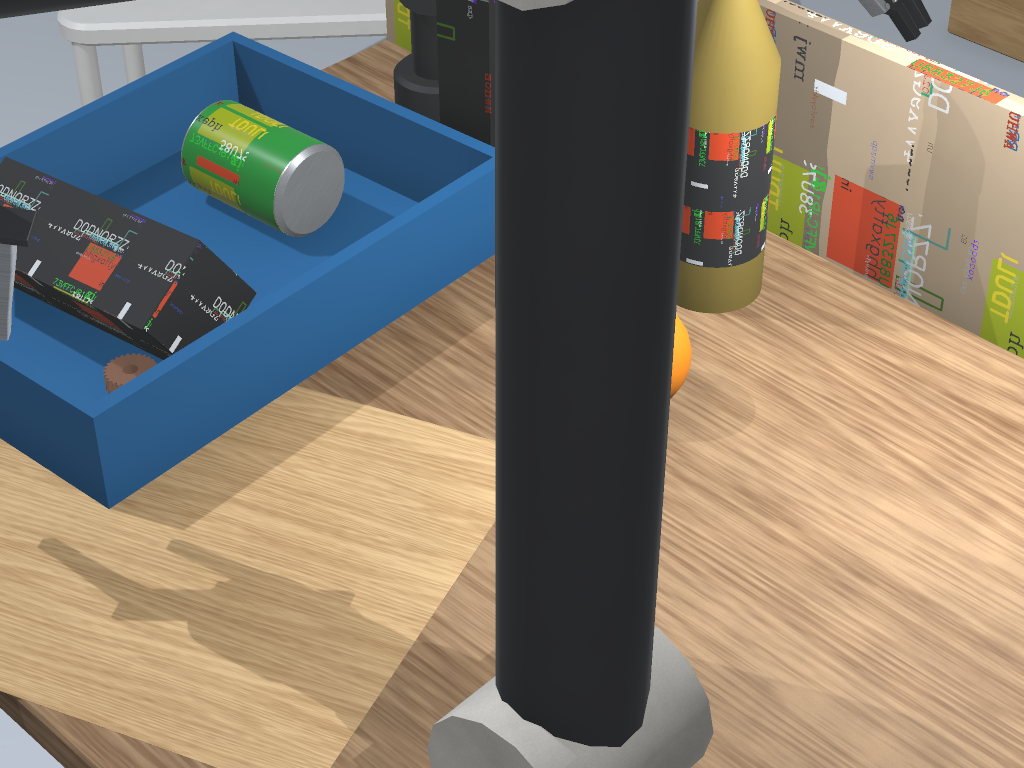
The 3D distance between the can near (x=263, y=167) and the box near (x=118, y=266) comes to 0.2 meters.
The distance separating the point at (x=568, y=115) and the point at (x=136, y=347) is roughly 0.8 meters.
The camera sees the box near (x=118, y=266) at a depth of 1.3 meters.
Along the camera's viewing axis, the point at (x=568, y=115) is 0.7 meters out.
The point at (x=496, y=438) sits 0.8 meters from the camera.
Measured in 3D, the distance from the point at (x=496, y=438) to the point at (x=714, y=762) is 0.4 meters.
From the camera's viewpoint, the closer of the point at (x=539, y=709) and the point at (x=136, y=347) is the point at (x=539, y=709).
From where the picture was taken, the can near (x=263, y=167) is about 1.5 meters away.
